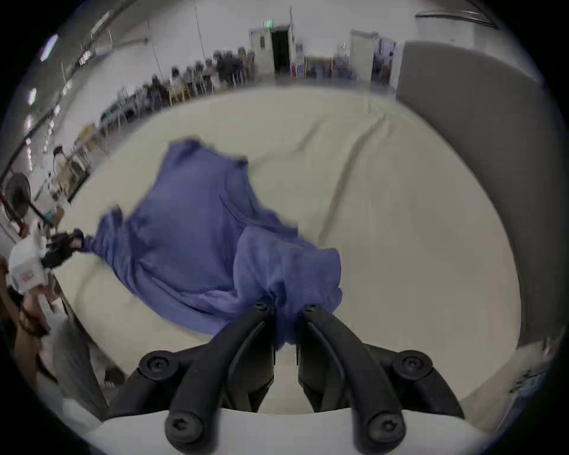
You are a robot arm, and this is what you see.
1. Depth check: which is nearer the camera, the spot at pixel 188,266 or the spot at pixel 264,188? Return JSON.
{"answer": "spot at pixel 188,266"}
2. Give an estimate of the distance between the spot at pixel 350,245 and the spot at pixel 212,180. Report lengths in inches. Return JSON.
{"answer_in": 10.6}
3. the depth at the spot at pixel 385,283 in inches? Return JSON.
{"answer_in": 7.7}
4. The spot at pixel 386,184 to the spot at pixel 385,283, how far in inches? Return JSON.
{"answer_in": 8.1}
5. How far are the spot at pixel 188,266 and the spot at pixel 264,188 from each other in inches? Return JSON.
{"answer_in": 7.4}
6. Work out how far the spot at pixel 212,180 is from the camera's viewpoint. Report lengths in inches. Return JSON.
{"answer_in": 11.7}
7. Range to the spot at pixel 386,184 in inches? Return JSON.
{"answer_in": 11.7}
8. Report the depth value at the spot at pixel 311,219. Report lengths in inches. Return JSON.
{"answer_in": 10.2}
